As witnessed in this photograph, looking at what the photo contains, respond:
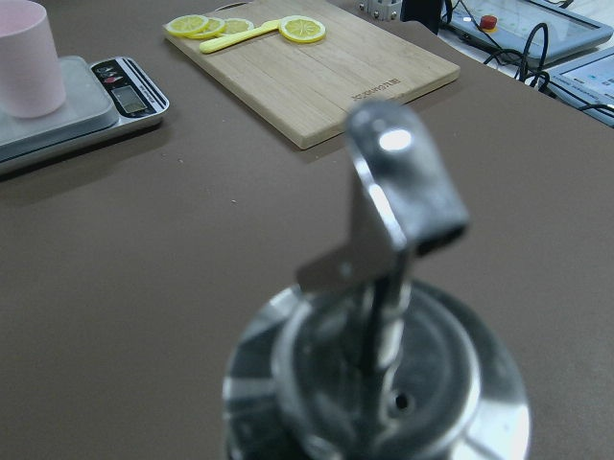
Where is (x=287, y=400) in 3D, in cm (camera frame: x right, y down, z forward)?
(-0.6, 5.1, 13.2)

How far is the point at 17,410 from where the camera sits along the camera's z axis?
269mm

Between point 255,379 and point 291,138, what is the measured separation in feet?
1.123

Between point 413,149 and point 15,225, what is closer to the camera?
point 413,149

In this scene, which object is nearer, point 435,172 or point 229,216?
point 435,172

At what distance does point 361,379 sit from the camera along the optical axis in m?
0.132

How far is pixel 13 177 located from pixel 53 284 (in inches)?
5.89

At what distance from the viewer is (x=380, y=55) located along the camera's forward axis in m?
0.552

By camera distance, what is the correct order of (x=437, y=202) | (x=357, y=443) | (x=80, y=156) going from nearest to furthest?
(x=437, y=202) < (x=357, y=443) < (x=80, y=156)

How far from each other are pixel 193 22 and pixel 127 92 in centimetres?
17.8

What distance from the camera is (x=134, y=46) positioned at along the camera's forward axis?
60.4 centimetres

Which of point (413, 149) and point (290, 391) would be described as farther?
point (290, 391)

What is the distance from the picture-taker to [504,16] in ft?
2.781

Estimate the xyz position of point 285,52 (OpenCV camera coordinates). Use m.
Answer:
(-0.029, -0.222, 0.557)

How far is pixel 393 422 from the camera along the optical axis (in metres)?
0.124

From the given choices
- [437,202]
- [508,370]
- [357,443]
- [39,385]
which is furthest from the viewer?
[39,385]

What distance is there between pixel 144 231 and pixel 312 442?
28.9 cm

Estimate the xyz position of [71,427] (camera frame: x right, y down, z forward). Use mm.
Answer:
(-140, 118, 262)

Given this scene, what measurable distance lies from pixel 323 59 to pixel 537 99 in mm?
255

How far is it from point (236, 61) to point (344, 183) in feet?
0.784

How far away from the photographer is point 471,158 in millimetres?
438

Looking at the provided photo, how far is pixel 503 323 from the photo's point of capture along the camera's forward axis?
311 millimetres

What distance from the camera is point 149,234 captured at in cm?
36.8
